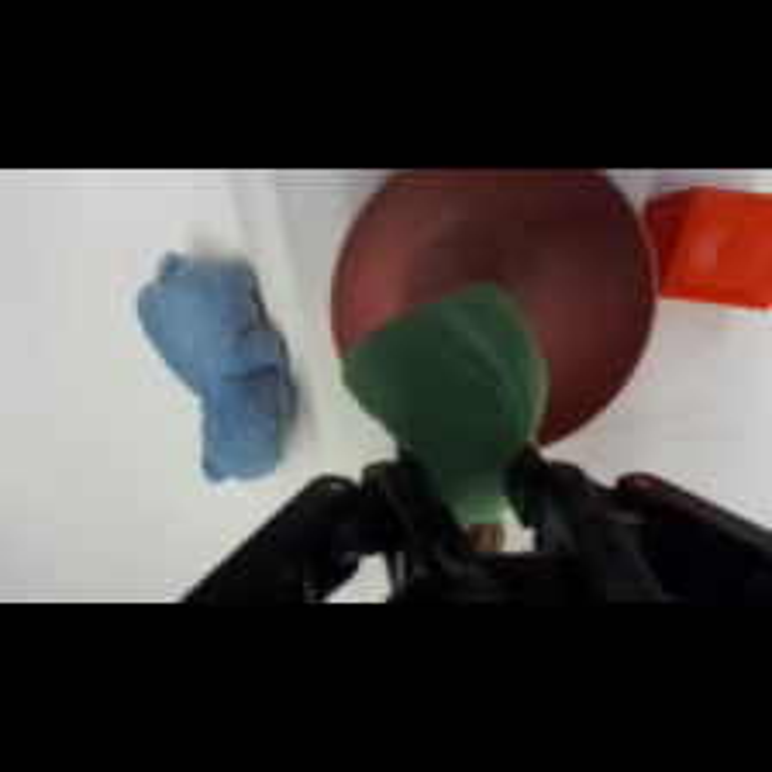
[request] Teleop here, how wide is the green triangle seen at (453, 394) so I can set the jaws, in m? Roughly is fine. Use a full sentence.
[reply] For the green triangle seen at (453, 394), the width is 0.06 m.
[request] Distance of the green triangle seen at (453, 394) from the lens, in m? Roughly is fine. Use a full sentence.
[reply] Looking through the camera, the green triangle seen at (453, 394) is about 0.14 m away.
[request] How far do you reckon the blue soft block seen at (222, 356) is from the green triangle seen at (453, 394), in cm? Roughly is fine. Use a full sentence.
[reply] The Euclidean distance from the blue soft block seen at (222, 356) to the green triangle seen at (453, 394) measures 19 cm.
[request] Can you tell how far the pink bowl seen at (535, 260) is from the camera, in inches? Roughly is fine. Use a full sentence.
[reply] The pink bowl seen at (535, 260) sits 11 in from the camera.
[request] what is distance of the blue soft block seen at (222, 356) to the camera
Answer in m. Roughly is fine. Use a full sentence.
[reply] The blue soft block seen at (222, 356) has a depth from the camera of 0.27 m.
